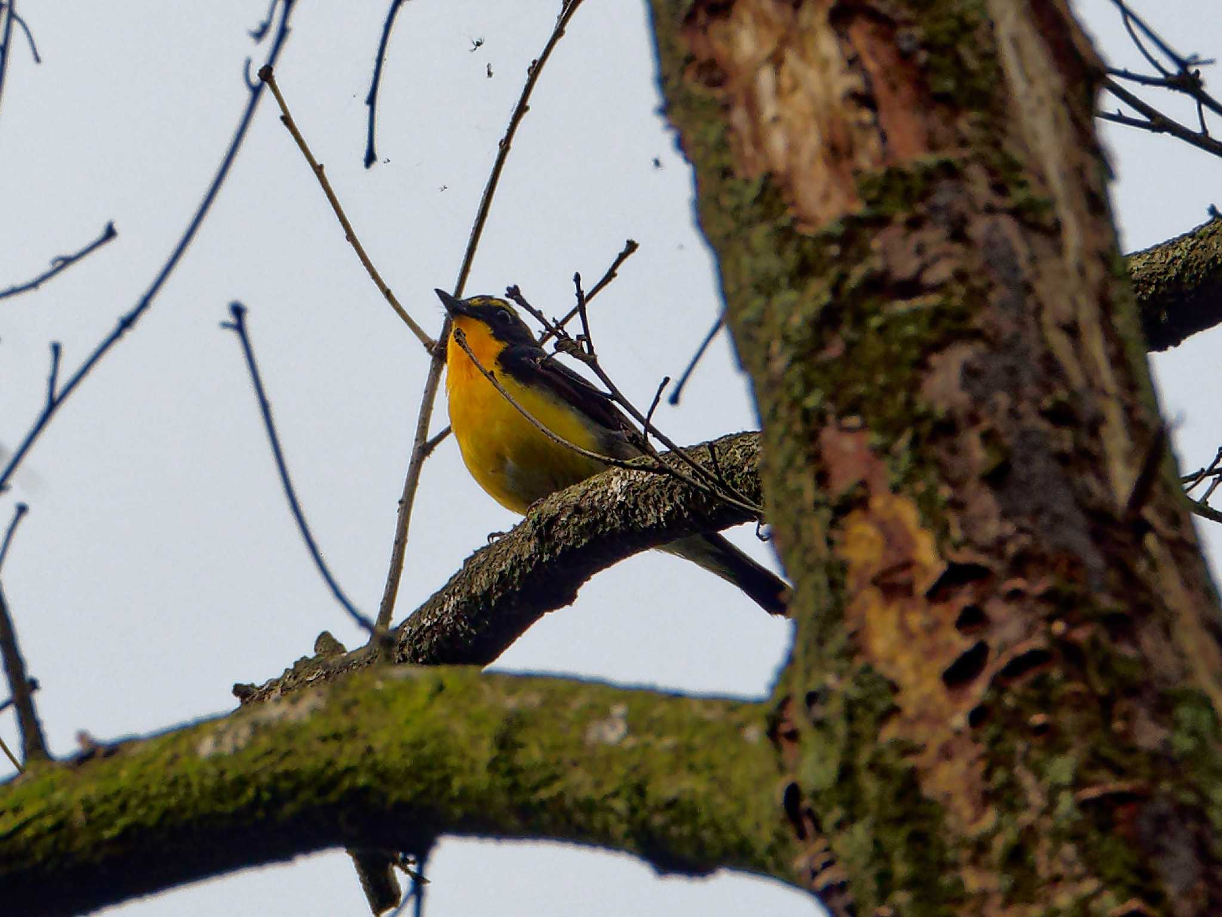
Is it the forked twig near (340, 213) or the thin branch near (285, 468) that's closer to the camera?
The thin branch

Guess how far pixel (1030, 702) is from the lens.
0.388m

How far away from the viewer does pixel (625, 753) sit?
0.415m

